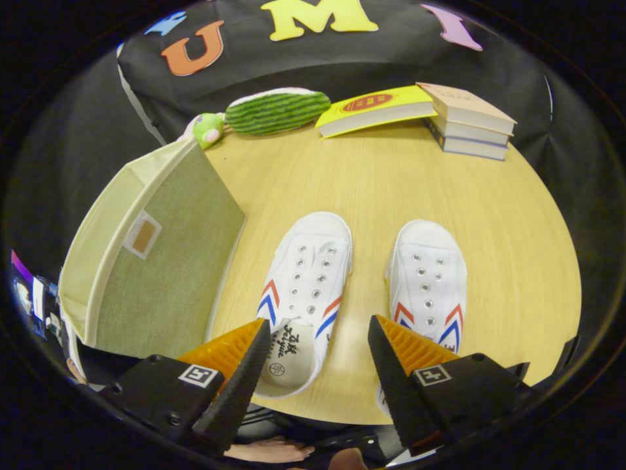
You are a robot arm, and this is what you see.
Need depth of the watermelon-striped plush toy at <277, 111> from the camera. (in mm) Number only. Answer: 444
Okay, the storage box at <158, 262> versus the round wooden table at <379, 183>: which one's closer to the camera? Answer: storage box
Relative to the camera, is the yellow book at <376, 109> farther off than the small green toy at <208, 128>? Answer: No.
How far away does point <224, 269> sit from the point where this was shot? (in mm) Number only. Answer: 297
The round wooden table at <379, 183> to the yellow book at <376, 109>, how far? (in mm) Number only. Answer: 206
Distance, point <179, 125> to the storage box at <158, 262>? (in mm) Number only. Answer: 1047
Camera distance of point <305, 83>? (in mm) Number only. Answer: 585
